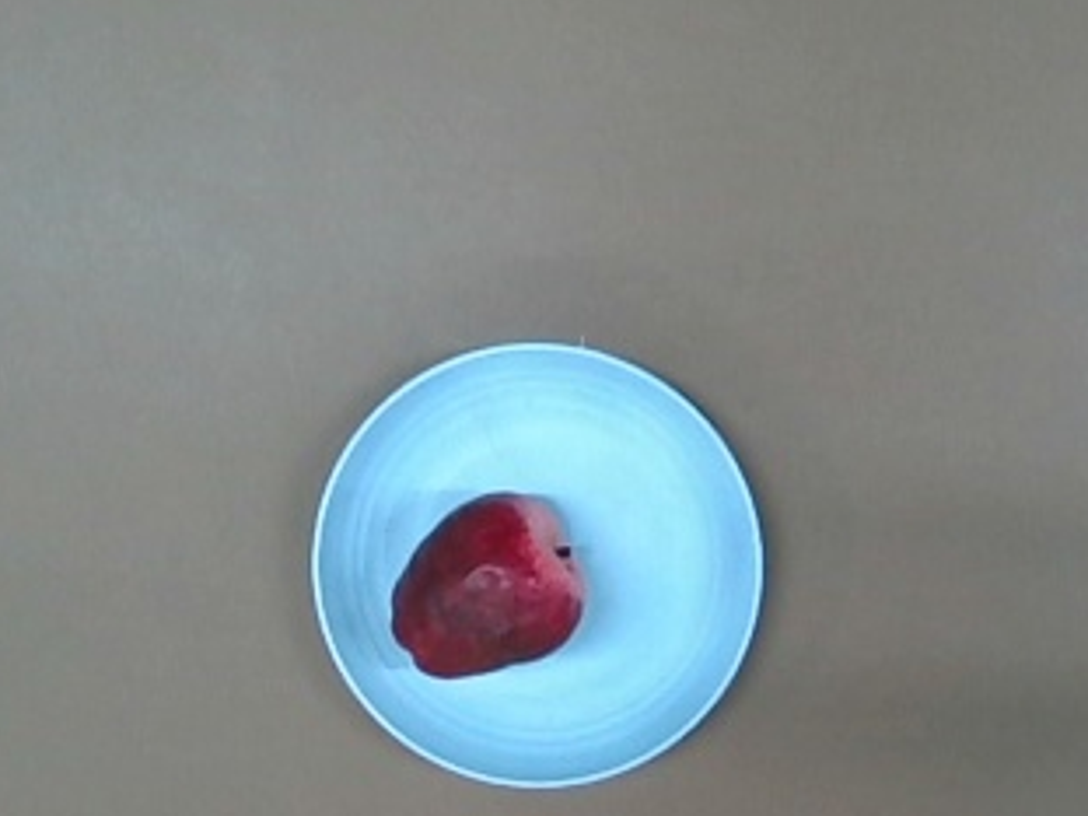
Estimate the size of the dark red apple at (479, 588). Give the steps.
Actual size ≈ 8.0 cm
Edges: (392, 624), (568, 553)
Apparent size = √((568 - 392)² + (624 - 553)²) = 190 px
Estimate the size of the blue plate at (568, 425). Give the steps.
Actual size ≈ 19.8 cm
Edges: (313, 565), (760, 565)
Apparent size = 760 - 313 = 447 px
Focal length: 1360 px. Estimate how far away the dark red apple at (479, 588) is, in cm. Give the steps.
Depth = focal length × actual size / apparent size = 1360 × 8.0 / 190 = 57.3 cm
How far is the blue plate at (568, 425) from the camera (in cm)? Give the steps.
Depth = focal length × actual size / apparent size = 1360 × 19.8 / 447 = 60.2 cm
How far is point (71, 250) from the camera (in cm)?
60.6
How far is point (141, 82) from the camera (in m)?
0.597
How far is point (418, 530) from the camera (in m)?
0.614
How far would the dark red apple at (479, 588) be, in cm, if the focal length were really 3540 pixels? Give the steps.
Depth = focal length × actual size / apparent size = 3540 × 8.0 / 190 = 149.1 cm
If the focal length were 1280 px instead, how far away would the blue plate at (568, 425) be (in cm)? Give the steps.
Depth = focal length × actual size / apparent size = 1280 × 19.8 / 447 = 56.7 cm
